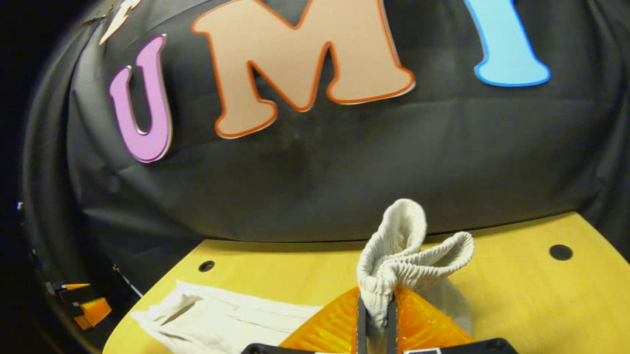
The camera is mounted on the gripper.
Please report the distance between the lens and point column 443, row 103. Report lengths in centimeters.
25.1
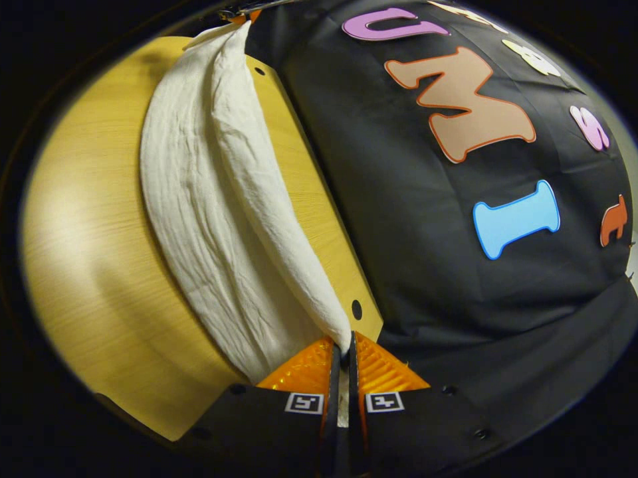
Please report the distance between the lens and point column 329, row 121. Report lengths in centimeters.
48.1
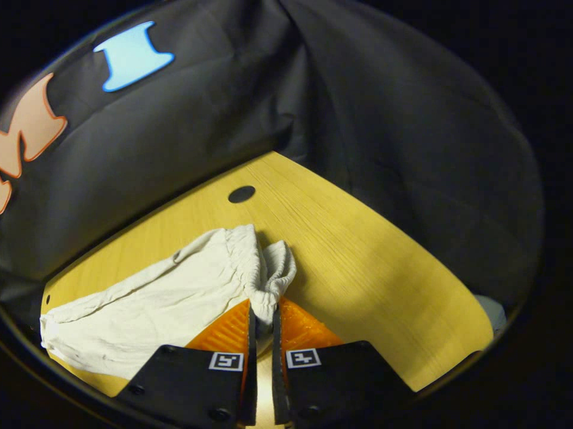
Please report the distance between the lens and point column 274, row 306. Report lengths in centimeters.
11.0
